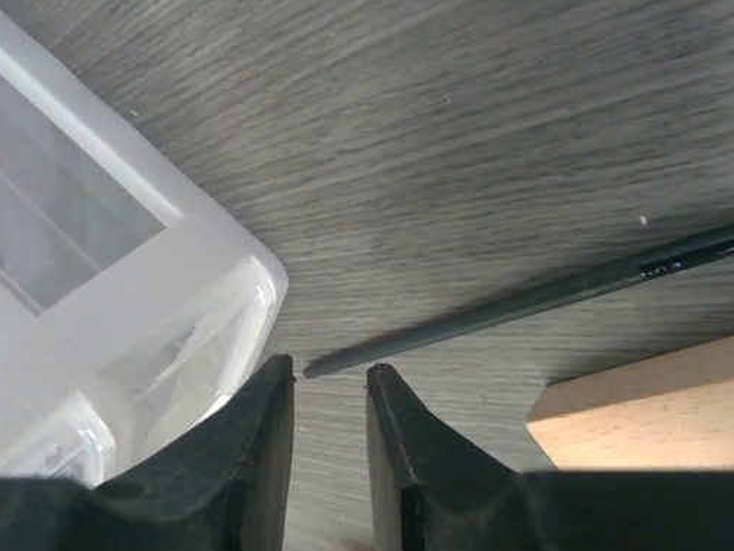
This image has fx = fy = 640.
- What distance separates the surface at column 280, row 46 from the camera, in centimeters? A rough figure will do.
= 15
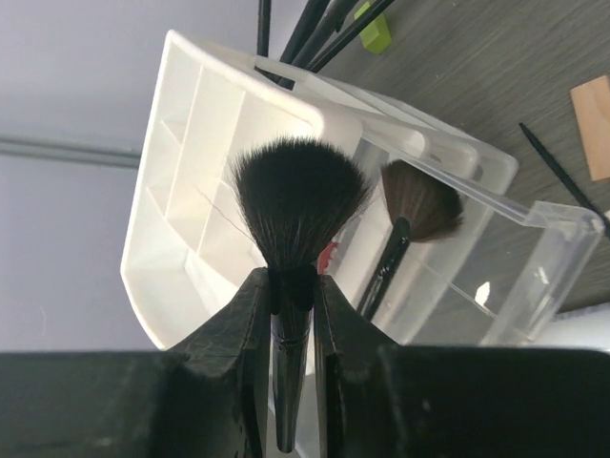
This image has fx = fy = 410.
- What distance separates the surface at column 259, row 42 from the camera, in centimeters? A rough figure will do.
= 45
